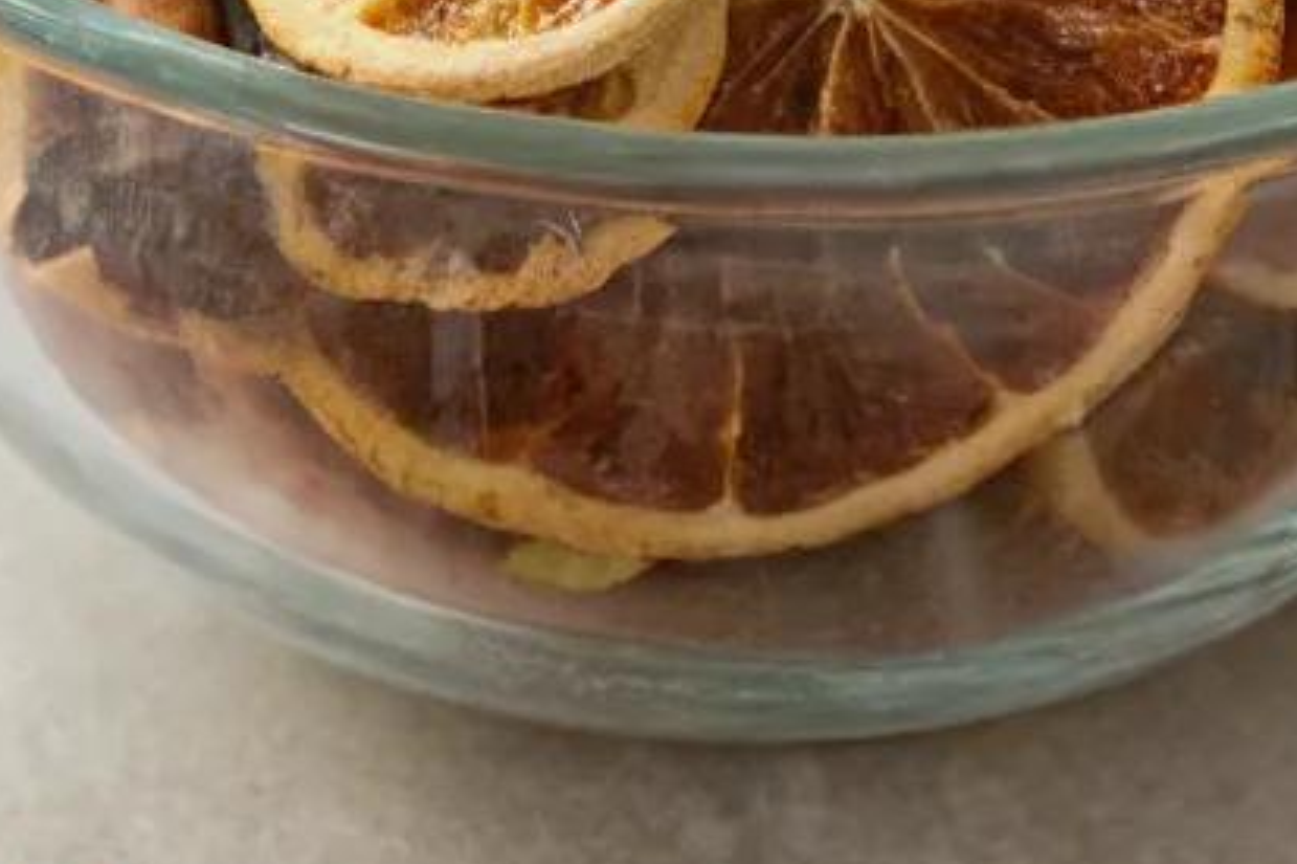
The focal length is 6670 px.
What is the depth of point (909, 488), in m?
0.559
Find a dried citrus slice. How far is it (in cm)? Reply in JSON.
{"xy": [755, 384], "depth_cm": 55.2}
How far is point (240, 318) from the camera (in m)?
0.563
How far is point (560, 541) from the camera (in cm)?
56.9
